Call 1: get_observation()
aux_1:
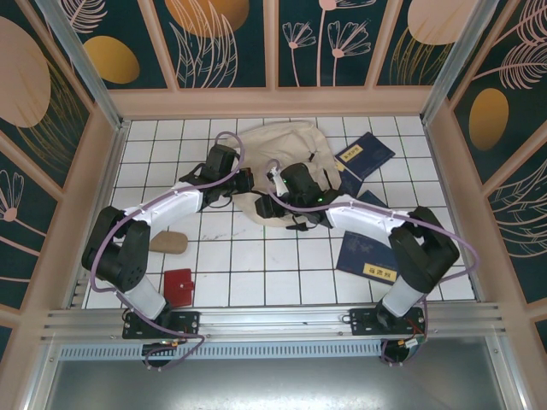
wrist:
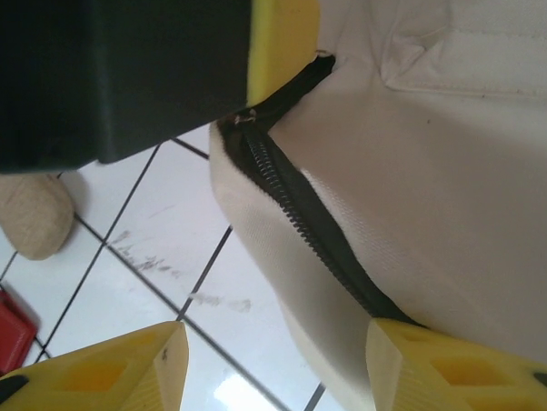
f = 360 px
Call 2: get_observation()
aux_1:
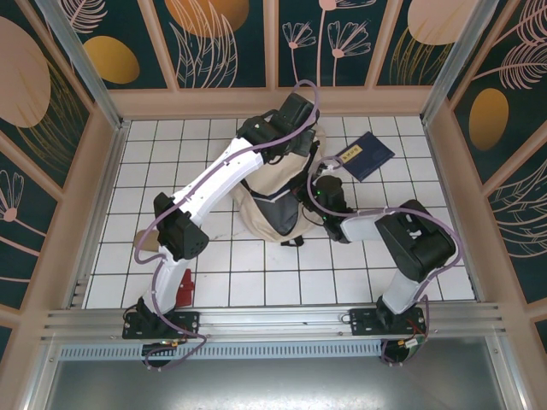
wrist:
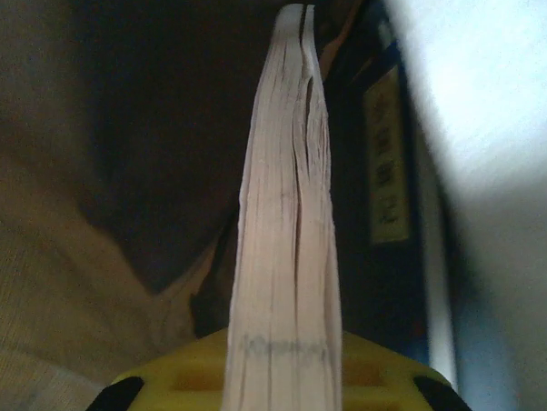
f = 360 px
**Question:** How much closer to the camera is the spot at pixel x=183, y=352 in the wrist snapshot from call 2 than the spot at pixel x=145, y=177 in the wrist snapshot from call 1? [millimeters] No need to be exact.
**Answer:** 212 millimetres

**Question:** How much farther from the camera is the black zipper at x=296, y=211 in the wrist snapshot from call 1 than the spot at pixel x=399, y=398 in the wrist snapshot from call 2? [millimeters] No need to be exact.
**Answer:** 31 millimetres

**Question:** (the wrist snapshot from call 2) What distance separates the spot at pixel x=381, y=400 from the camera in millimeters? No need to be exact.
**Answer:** 57 millimetres

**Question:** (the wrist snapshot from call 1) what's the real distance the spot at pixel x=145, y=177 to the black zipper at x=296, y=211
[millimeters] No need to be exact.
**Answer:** 226 millimetres

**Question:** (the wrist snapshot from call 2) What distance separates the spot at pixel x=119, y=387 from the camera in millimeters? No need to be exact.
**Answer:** 60 millimetres

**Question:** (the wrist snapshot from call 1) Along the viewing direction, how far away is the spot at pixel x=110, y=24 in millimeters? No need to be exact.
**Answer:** 64 millimetres

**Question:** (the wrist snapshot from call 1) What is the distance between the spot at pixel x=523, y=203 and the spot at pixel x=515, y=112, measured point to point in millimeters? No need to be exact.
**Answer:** 41 millimetres

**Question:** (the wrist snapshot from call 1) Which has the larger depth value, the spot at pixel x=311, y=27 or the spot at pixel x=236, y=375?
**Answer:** The spot at pixel x=236, y=375

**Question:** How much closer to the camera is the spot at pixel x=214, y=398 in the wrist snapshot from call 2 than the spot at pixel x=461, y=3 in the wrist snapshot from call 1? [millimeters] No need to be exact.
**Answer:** 105 millimetres

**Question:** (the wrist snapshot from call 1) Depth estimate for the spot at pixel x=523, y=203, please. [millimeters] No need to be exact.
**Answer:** 150 millimetres

